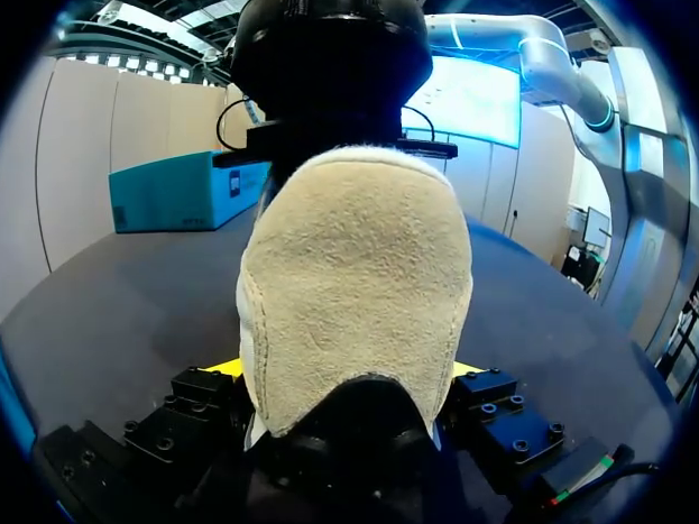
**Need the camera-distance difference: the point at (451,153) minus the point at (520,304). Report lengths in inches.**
-4.3 in

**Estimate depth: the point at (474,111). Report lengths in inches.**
49.1 in

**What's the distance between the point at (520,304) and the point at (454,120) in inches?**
64.2 in

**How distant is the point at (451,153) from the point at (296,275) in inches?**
4.5 in

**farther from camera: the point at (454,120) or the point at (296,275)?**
the point at (454,120)

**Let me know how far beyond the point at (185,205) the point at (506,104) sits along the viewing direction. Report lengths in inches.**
30.5 in

